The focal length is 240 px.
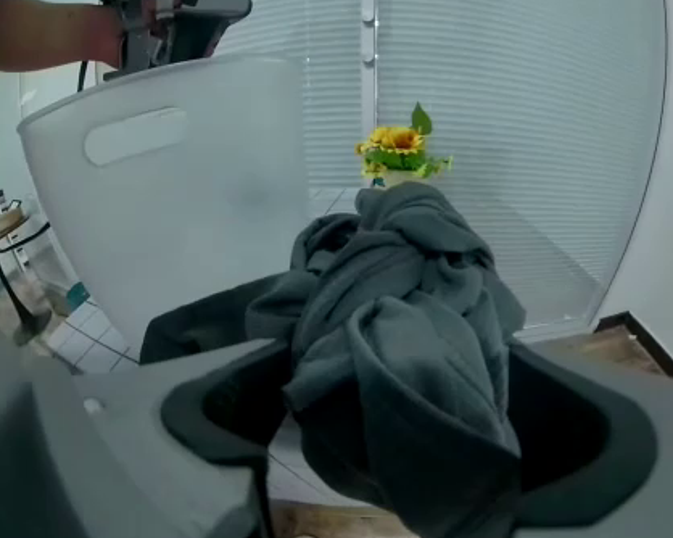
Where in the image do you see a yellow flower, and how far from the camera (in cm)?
[400,145], 44.9 cm

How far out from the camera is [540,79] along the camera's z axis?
39.1 centimetres

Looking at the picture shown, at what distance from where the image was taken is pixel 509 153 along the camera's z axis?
0.537 metres

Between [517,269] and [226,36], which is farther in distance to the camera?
[517,269]

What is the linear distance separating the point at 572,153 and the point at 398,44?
64.2 cm

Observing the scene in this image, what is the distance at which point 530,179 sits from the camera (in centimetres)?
56.1

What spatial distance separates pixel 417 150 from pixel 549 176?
53.3 cm

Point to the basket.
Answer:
(198, 200)

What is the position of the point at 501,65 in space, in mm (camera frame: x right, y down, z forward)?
(420, -540, 405)

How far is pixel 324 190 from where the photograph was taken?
67.2 cm

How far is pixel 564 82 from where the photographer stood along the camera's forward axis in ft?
1.209

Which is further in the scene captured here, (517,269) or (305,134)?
(517,269)

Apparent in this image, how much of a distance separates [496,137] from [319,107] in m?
0.521

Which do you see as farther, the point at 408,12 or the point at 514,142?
the point at 514,142

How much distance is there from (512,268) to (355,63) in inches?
34.18

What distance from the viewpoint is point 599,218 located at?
22.05 inches

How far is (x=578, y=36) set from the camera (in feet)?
0.879

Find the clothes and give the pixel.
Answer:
(401, 314)

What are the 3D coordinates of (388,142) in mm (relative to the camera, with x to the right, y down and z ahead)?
(101, -259, 447)

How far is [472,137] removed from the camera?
0.540m
